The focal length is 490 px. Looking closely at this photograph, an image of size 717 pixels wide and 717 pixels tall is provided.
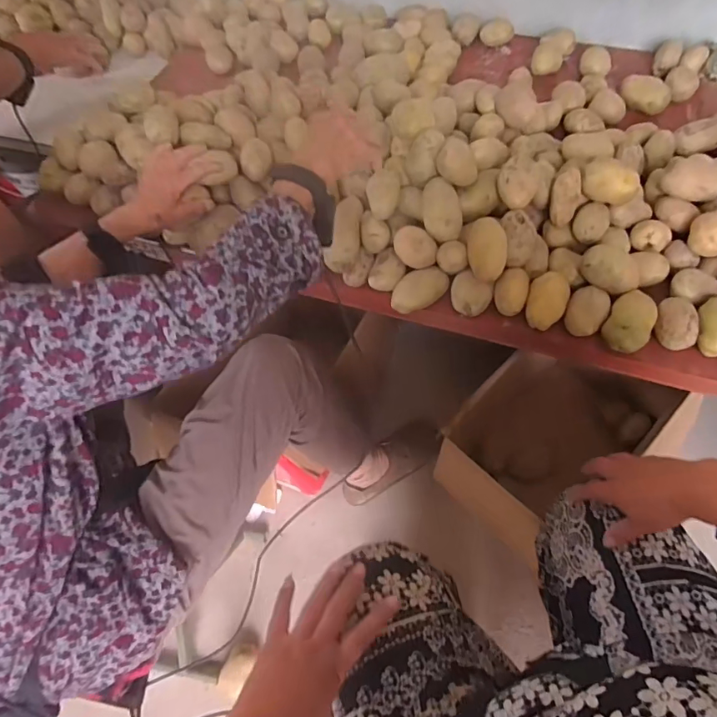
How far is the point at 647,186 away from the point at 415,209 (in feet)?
1.217

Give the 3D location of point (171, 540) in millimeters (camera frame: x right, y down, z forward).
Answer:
(-223, 227, 629)

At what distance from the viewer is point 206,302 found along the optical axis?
484 mm

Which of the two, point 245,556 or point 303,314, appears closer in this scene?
point 245,556

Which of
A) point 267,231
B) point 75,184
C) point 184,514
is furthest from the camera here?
point 75,184

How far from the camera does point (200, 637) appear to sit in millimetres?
933

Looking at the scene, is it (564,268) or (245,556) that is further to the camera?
(245,556)

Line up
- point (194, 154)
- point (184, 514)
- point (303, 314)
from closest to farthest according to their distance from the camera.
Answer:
point (184, 514)
point (194, 154)
point (303, 314)

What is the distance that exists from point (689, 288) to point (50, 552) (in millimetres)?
857

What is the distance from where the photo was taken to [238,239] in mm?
518

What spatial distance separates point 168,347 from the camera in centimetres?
49.2

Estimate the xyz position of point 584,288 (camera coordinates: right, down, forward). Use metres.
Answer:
(0.326, -0.099, 0.656)

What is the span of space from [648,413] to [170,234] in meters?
0.971

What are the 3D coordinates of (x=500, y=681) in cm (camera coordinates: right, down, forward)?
(15.0, 33.8, 46.9)

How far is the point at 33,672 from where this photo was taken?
56.4 cm

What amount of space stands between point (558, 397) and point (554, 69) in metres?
0.664

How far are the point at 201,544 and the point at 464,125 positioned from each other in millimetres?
810

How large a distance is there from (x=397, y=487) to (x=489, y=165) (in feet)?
2.025

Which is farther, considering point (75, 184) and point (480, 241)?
point (75, 184)

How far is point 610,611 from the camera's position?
457 mm

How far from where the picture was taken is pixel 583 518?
52.7 centimetres

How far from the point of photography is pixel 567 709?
0.853 feet

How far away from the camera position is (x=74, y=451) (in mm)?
580
